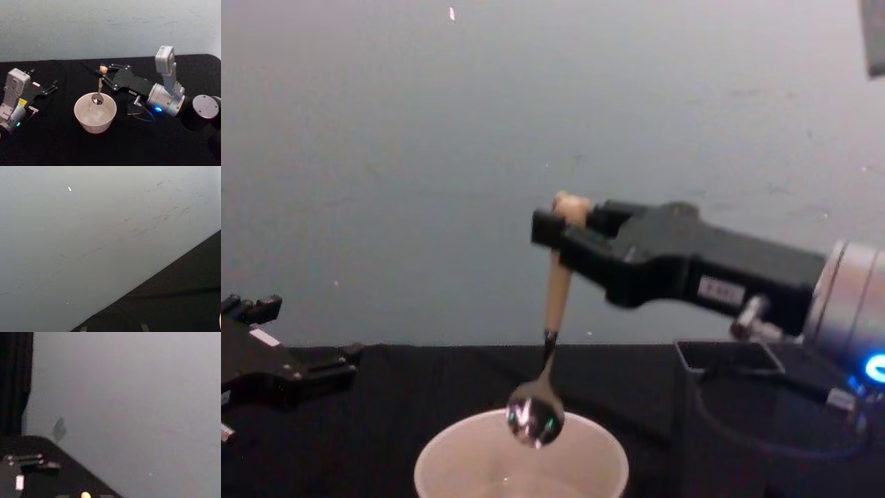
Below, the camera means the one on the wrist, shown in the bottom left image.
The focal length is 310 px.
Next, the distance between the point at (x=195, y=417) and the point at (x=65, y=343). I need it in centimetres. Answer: 42.8 cm
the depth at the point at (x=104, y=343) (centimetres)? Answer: 67.8 cm
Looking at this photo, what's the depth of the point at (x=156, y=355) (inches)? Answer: 22.3 in
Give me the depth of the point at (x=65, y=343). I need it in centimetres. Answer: 80.1 cm
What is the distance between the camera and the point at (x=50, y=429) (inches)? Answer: 34.8 in
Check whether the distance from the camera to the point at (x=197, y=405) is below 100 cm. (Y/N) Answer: Y
